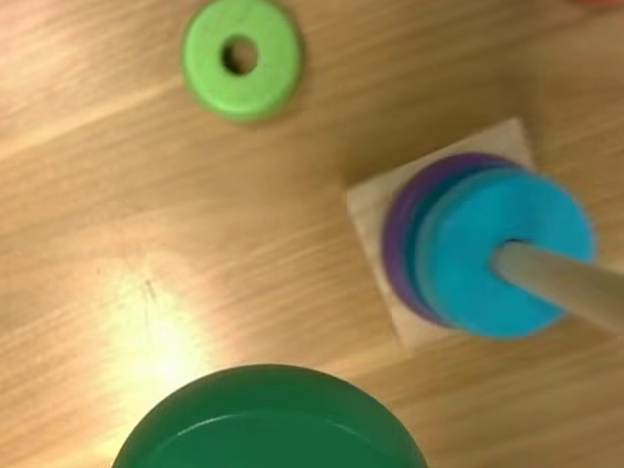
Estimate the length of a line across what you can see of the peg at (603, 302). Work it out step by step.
Physical size ≈ 1.4 cm
Opposite edges: (595, 324), (615, 271)
Apparent size = √((615 - 595)² + (324 - 271)²) = 57 px
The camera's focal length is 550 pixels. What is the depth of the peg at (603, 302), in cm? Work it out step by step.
Depth = focal length × physical size / apparent size = 550 × 1.4 / 57 = 13.5 cm
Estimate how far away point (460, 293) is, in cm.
19.7
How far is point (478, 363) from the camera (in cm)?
29.0
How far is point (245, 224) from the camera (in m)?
0.274
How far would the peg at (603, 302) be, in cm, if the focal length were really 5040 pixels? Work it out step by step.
Depth = focal length × physical size / apparent size = 5040 × 1.4 / 57 = 123.8 cm
